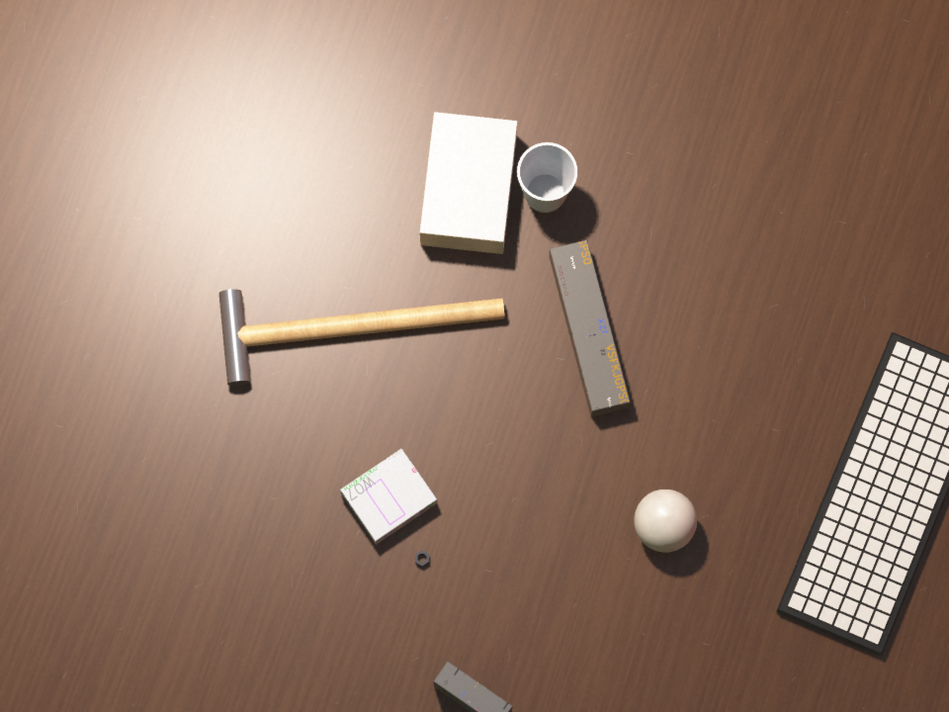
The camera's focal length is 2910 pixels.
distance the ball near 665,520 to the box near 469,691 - 30 cm
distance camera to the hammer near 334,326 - 340 cm
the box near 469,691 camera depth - 327 cm
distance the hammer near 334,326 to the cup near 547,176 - 31 cm
